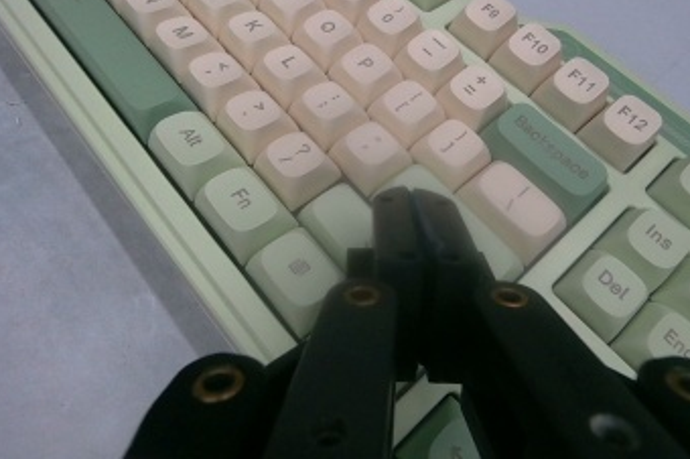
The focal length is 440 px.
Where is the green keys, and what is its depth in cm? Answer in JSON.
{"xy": [343, 218], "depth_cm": 11.0}
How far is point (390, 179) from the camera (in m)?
0.12
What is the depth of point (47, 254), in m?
0.12
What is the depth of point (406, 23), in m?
0.14
